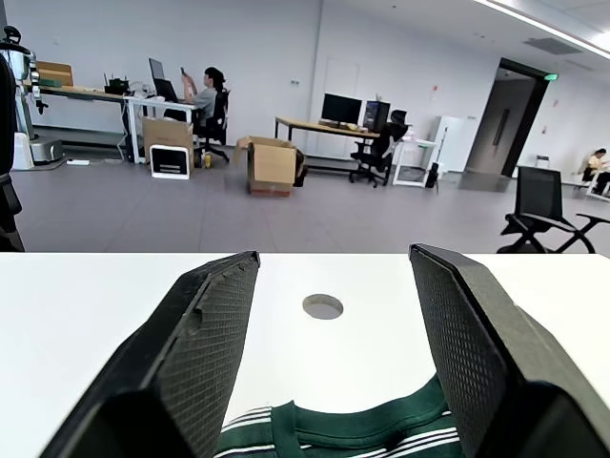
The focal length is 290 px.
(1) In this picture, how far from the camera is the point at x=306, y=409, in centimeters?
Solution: Close to 23.2 centimeters.
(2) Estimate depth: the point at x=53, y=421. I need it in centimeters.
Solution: I'd estimate 21.8 centimeters.
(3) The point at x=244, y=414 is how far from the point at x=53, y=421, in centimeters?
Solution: 14.6 centimeters
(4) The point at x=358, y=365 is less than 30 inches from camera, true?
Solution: yes
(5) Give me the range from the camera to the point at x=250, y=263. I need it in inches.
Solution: 3.8 inches from the camera.
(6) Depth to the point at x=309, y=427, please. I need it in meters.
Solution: Around 0.220 meters.
